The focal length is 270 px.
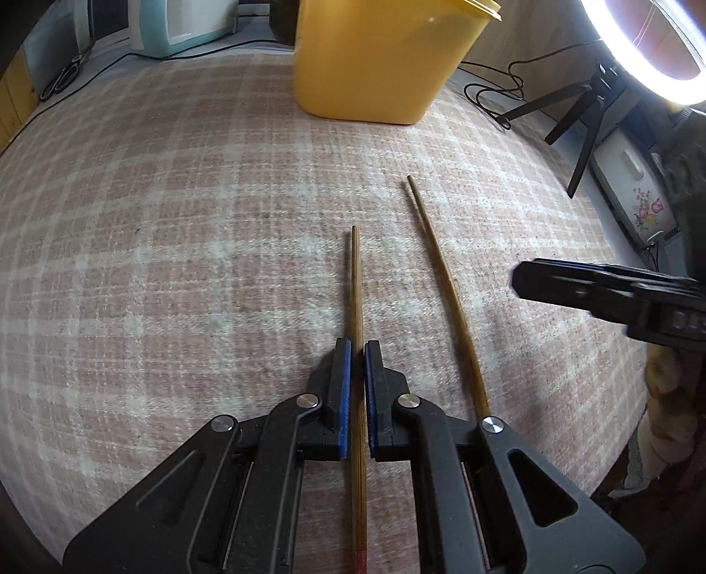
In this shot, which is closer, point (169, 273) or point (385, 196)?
point (169, 273)

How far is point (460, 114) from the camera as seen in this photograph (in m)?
0.264

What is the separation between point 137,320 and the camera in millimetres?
103

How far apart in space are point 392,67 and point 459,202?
0.115m

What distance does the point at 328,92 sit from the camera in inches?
6.53

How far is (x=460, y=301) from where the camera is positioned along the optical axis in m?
0.157

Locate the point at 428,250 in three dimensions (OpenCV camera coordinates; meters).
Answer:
(0.047, -0.019, 0.166)

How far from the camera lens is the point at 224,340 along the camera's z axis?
11.4cm

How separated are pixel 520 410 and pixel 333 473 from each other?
4.90 inches

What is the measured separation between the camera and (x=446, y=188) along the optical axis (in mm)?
195

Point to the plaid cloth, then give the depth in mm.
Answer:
(177, 265), 120 mm

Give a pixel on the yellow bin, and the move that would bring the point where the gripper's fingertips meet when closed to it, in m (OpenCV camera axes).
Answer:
(380, 62), offset (0.018, -0.185, 0.013)

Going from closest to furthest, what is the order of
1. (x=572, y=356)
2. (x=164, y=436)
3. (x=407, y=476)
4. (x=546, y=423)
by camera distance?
(x=164, y=436) → (x=407, y=476) → (x=546, y=423) → (x=572, y=356)

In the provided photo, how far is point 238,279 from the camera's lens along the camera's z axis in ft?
0.417

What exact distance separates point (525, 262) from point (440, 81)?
162 millimetres

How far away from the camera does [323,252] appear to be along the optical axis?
0.476ft

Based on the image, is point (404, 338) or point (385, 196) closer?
point (404, 338)

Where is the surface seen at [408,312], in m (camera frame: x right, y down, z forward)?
(0.030, 0.018, 0.145)

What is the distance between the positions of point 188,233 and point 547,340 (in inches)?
9.97
